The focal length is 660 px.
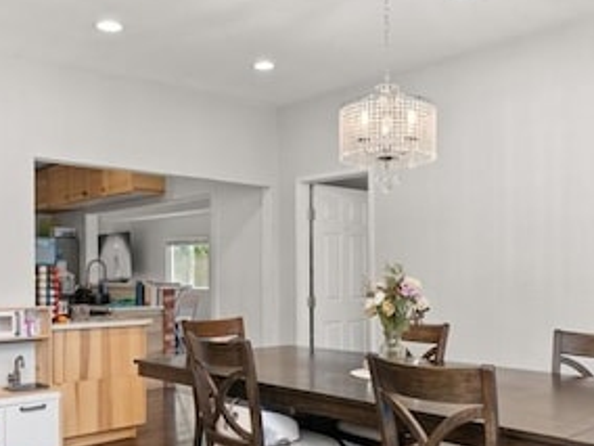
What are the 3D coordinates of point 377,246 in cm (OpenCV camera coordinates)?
(62, 19, 508)

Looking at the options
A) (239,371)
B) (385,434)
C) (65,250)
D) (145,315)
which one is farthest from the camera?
(65,250)

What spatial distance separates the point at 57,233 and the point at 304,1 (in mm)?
6538

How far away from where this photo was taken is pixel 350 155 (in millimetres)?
3324

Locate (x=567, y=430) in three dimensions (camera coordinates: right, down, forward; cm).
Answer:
(83, 64, 197)

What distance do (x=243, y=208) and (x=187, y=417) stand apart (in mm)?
1960

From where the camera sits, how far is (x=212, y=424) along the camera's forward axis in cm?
301

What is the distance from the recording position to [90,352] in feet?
15.4

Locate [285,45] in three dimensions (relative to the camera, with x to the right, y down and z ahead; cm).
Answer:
(-7, -114, 441)

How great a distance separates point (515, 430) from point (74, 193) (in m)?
7.03

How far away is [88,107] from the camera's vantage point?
486cm

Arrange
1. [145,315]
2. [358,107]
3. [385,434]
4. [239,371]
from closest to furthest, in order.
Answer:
[385,434] < [239,371] < [358,107] < [145,315]

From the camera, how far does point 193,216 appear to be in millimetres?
8732

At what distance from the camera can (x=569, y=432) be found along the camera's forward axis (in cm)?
195

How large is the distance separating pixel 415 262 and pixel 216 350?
92.0 inches

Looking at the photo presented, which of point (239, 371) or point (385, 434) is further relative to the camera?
point (239, 371)

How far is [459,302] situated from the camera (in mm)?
4518

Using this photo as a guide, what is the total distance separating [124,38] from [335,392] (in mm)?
2741

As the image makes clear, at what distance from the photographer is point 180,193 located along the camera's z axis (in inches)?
302

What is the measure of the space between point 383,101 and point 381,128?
13cm

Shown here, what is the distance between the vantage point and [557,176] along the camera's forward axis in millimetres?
4057

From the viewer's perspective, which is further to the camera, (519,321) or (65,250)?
(65,250)

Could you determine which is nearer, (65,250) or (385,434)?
(385,434)
